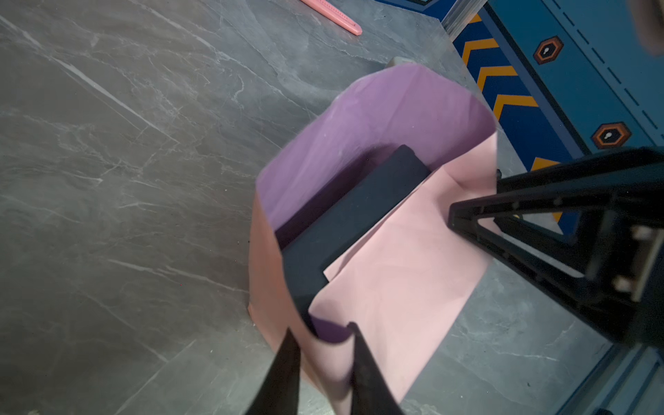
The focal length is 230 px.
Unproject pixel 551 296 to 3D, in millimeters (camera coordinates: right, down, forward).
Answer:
(109, 42, 111)

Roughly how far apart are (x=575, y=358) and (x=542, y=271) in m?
0.381

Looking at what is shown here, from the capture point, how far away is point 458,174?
15.4 centimetres

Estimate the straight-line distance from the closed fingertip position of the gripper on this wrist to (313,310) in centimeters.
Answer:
1.4

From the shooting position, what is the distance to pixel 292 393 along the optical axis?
74 mm

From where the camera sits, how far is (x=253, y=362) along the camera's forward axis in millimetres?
194

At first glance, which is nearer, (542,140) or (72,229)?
(72,229)

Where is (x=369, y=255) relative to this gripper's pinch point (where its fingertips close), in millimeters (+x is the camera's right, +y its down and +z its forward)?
(25, -25, 30)

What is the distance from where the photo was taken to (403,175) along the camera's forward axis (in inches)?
5.93

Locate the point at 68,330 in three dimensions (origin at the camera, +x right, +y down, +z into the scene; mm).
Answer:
(-178, 83, 162)

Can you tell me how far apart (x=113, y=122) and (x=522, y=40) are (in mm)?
747

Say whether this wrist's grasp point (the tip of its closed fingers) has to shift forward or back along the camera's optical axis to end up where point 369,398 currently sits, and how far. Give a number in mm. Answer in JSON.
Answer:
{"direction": "back", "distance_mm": 35}

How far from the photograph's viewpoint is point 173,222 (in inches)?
8.27

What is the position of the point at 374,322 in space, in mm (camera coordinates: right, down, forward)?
(24, 54, 112)

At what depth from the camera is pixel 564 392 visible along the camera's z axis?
30.3 centimetres

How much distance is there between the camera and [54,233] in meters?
0.178

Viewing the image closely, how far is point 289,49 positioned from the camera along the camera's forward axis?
348mm

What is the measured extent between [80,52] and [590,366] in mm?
738

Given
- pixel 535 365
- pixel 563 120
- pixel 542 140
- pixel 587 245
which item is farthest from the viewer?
pixel 542 140

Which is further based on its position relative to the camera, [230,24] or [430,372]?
[230,24]

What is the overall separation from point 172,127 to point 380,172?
221 millimetres

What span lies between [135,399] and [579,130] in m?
0.737

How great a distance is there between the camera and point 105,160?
208 mm

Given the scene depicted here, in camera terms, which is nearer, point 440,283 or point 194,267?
point 440,283

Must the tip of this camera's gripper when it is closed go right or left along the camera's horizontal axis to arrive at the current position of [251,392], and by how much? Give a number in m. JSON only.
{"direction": "left", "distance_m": 0.057}

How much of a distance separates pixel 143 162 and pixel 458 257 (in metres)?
0.272

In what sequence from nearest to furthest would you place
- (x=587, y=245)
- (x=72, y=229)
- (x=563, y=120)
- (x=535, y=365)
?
(x=587, y=245) < (x=72, y=229) < (x=535, y=365) < (x=563, y=120)
